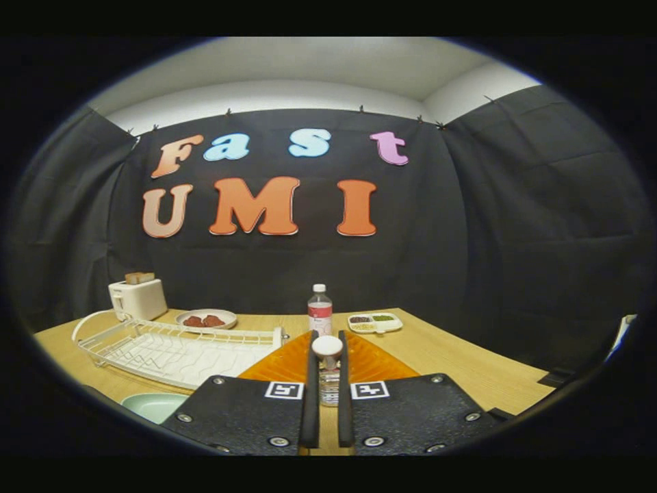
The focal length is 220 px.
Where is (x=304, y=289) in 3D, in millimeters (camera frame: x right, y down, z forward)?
(-85, 180, 794)

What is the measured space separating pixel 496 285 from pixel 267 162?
1.120 meters

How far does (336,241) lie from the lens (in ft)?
2.714

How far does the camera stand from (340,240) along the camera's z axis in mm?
830

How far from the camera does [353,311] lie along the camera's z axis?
0.809 meters

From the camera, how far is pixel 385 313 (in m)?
0.718

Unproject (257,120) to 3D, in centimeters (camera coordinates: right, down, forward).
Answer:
(-32.6, -68.3, 86.0)

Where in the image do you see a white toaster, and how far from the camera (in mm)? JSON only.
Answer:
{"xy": [138, 298], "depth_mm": 466}

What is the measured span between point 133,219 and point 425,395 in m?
1.165

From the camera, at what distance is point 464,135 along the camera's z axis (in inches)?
34.88

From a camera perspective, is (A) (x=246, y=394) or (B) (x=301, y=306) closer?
(A) (x=246, y=394)

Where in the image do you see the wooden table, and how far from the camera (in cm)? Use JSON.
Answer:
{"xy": [461, 363], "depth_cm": 35.4}

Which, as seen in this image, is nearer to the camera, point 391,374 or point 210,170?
point 391,374

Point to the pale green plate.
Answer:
(153, 405)

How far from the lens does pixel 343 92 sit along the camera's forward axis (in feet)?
4.283

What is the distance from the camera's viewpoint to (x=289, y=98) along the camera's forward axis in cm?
120.7

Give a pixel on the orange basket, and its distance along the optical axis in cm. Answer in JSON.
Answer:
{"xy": [282, 366], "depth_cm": 9.0}

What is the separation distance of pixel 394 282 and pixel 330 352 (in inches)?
31.06

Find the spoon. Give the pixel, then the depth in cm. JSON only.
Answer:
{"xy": [328, 348], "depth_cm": 10.7}

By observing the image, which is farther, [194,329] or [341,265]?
[341,265]

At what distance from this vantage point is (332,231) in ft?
2.722

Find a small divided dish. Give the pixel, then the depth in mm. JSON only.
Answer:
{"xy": [375, 320], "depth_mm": 648}

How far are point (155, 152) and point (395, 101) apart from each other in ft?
5.684
